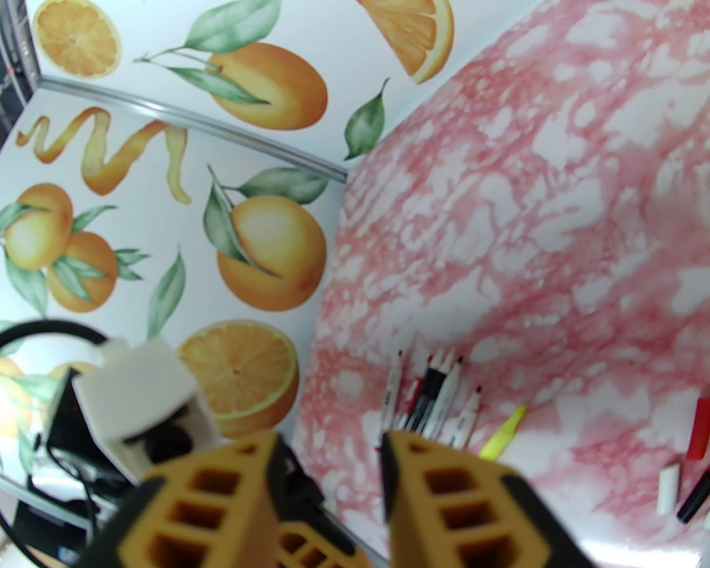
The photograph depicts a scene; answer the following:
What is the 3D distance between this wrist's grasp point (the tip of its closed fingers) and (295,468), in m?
0.094

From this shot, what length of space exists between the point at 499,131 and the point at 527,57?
0.115m

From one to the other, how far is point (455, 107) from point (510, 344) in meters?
0.370

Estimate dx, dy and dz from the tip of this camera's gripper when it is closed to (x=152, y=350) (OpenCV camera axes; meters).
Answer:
(-0.061, -0.022, 0.017)

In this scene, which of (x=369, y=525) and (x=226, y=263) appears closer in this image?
(x=369, y=525)

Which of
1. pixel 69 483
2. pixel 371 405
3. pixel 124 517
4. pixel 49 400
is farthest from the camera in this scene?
pixel 49 400

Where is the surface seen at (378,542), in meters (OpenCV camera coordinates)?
(0.053, 0.332, 0.347)

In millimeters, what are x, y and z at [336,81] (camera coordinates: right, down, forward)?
(5, -358, 646)

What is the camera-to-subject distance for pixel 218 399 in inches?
29.54

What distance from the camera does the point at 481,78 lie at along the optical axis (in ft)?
1.463

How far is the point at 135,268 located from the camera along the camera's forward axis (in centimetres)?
72.6

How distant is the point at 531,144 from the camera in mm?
332

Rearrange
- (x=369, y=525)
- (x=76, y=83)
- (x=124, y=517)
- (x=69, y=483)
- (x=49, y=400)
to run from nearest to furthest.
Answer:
(x=124, y=517) < (x=69, y=483) < (x=369, y=525) < (x=49, y=400) < (x=76, y=83)

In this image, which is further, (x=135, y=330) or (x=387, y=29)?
(x=135, y=330)

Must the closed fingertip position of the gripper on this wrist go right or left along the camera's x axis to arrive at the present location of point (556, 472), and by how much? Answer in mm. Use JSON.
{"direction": "right", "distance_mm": 164}

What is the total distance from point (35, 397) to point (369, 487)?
28.91 inches

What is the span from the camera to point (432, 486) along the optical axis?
70 mm

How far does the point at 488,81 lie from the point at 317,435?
0.627m

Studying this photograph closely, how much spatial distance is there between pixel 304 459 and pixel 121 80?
0.934m

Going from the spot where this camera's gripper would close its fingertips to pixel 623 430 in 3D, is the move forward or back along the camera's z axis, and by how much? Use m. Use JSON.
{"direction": "forward", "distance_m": 0.075}

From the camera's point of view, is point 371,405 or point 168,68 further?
point 168,68

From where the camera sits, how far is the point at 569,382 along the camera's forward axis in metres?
0.225

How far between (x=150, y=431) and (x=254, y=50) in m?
0.684

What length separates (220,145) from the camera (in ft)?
2.799

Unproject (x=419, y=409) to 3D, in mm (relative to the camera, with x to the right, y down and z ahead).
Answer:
(91, 149, 364)

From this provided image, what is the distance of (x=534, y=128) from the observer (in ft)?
1.086

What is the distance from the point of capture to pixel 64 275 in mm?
651
